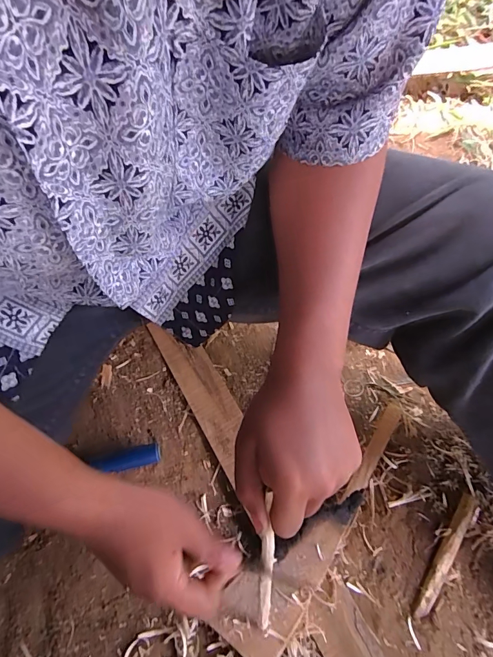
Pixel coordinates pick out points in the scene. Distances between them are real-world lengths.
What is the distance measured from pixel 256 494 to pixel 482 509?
39.9 cm

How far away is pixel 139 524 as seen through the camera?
270 mm

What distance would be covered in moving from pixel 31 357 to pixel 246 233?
0.714 feet

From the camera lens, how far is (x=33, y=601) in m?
0.416

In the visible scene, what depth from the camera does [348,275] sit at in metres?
0.302

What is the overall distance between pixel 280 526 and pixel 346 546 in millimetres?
248

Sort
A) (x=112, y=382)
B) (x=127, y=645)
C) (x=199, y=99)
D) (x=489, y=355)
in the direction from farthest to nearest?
1. (x=112, y=382)
2. (x=127, y=645)
3. (x=489, y=355)
4. (x=199, y=99)

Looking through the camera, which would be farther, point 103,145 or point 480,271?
point 480,271

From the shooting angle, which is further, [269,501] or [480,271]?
[480,271]

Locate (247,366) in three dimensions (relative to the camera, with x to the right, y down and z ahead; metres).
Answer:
(0.001, 0.058, 0.578)

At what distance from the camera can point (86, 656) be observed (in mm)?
398

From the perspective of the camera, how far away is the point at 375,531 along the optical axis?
1.568 ft

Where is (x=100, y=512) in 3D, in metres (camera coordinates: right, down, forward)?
(-0.100, 0.126, 0.260)

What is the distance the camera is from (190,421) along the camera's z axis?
52.9cm

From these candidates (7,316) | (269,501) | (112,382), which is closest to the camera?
(269,501)

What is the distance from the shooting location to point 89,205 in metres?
0.219

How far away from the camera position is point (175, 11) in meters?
0.176

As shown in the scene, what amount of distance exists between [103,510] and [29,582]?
268 millimetres

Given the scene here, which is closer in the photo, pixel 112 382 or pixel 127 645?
pixel 127 645

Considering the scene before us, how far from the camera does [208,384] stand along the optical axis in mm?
544

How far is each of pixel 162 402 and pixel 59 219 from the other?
367 mm

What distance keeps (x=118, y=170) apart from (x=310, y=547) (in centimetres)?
43.2

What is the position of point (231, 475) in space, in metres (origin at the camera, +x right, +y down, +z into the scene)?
(-0.019, 0.189, 0.489)
